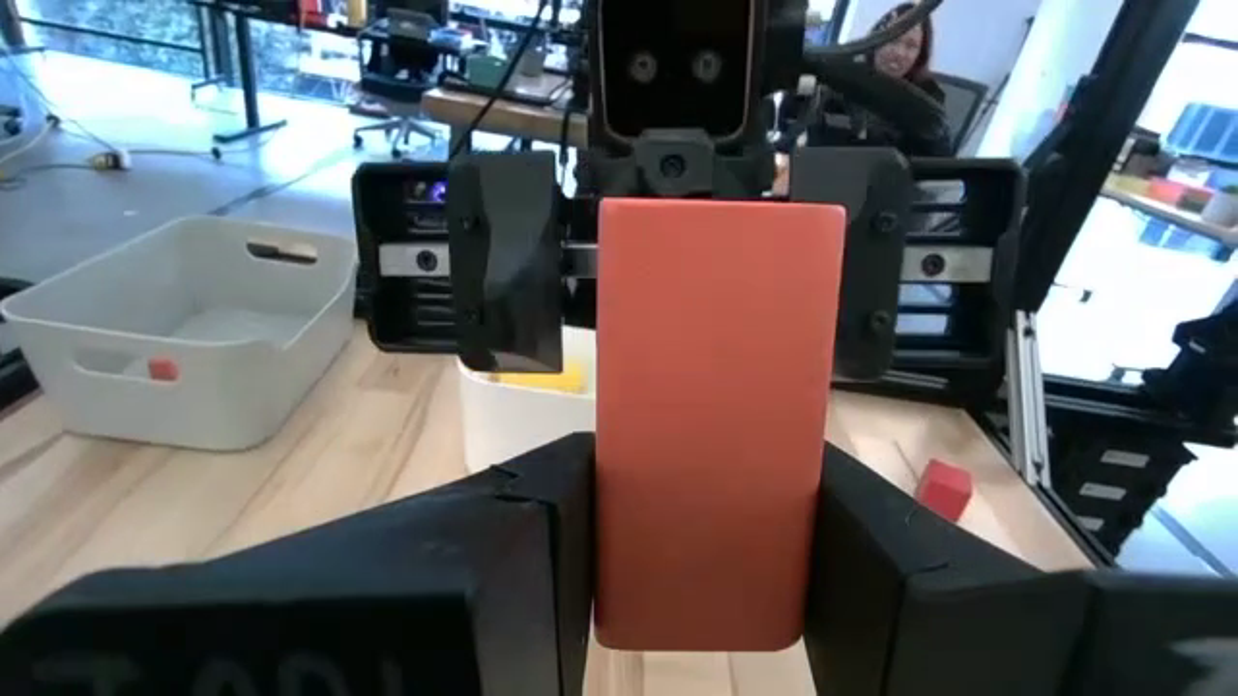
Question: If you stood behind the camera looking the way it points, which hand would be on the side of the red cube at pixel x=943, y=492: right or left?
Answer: right

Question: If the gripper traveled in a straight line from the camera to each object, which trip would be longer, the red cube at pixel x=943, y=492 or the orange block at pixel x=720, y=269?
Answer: the red cube

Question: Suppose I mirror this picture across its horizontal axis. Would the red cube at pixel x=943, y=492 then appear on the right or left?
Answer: right

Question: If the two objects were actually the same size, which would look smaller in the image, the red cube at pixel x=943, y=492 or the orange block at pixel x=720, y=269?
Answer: the red cube

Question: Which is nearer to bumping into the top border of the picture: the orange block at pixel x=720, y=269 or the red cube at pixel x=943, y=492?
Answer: the orange block

